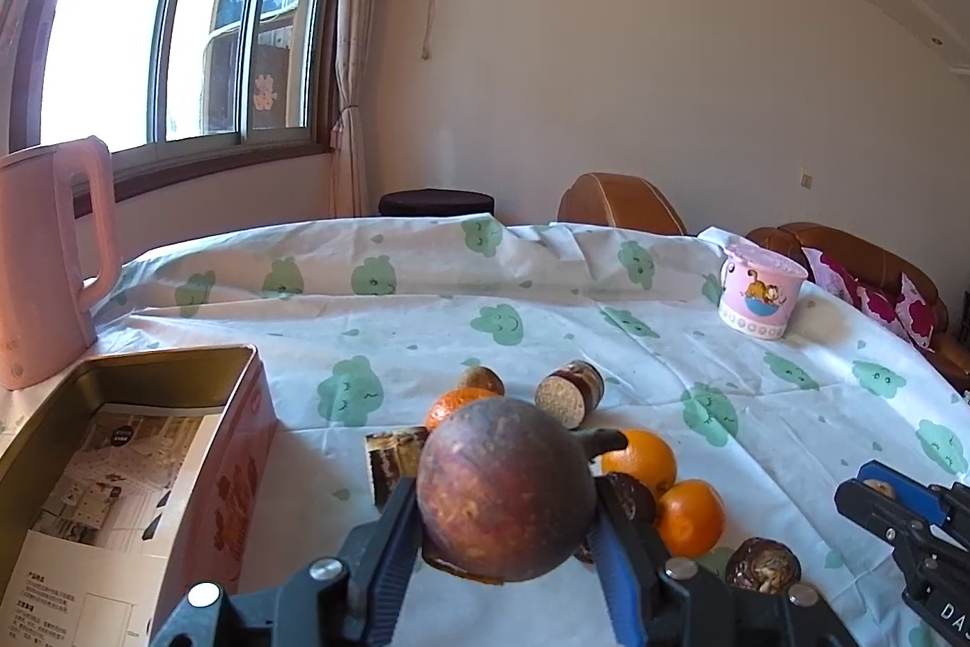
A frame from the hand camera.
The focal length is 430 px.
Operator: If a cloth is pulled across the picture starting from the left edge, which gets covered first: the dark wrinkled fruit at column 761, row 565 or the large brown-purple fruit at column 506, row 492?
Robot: the large brown-purple fruit
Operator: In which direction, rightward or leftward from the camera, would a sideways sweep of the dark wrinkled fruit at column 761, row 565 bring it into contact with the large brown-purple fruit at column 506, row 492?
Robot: leftward
